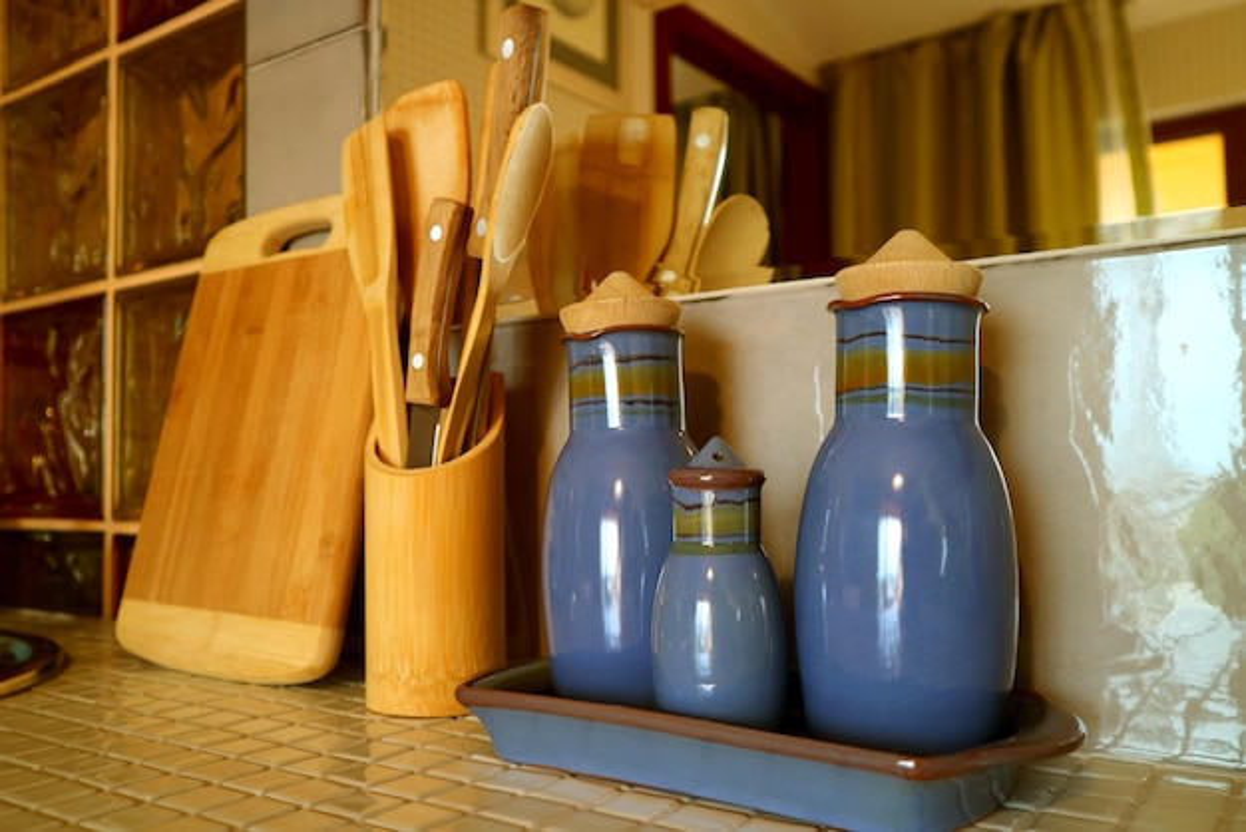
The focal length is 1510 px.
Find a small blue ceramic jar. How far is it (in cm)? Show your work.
Pixel: (719, 600)
Edges: (713, 438), (725, 721)
Apparent span = √((725 − 713)² + (721 − 438)²) = 283 px
True span ≈ 12.8 cm
Depth = focal length × true span ÷ apparent span = 1510 × 12.8 ÷ 283 = 68.3 cm
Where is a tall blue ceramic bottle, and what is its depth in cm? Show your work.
Pixel: (906, 532)
Edges: (906, 751), (910, 241)
Apparent span = √((910 − 906)² + (751 − 241)²) = 510 px
True span ≈ 22.1 cm
Depth = focal length × true span ÷ apparent span = 1510 × 22.1 ÷ 510 = 65.4 cm
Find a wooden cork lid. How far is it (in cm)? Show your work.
Pixel: (908, 271)
Edges: (836, 275), (978, 269)
Apparent span = √((978 − 836)² + (275 − 269)²) = 142 px
True span ≈ 6.2 cm
Depth = focal length × true span ÷ apparent span = 1510 × 6.2 ÷ 142 = 65.9 cm
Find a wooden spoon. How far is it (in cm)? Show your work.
Pixel: (500, 261)
Edges: (444, 460), (540, 102)
Apparent span = √((540 − 444)² + (460 − 102)²) = 371 px
True span ≈ 19.6 cm
Depth = focal length × true span ÷ apparent span = 1510 × 19.6 ÷ 371 = 79.8 cm
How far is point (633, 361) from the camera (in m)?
0.765
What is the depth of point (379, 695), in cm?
83.8
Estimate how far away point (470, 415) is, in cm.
85.7
